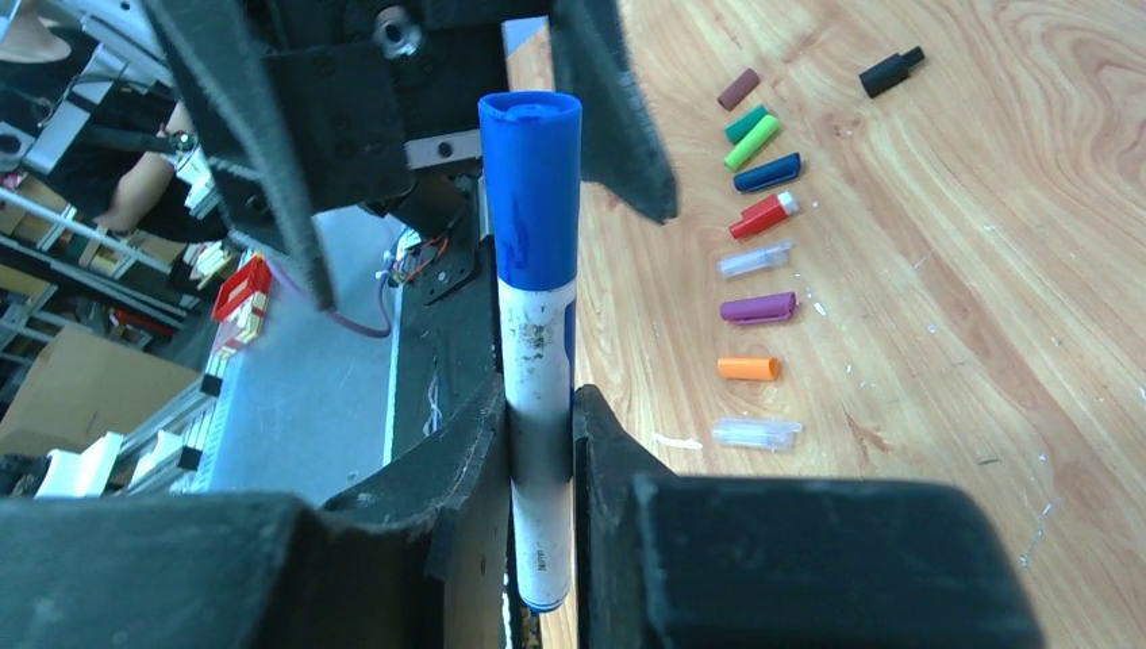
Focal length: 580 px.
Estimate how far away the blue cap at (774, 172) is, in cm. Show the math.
Actual size ≈ 4.2 cm
Endpoints: (735, 187), (801, 163)
Apparent size = √((801 - 735)² + (187 - 163)²) = 70 px
Distance = focal length · actual size / apparent size = 580 · 4.2 / 70 = 34.8 cm
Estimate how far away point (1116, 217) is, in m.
0.244
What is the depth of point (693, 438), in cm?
32.3
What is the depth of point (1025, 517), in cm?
22.0
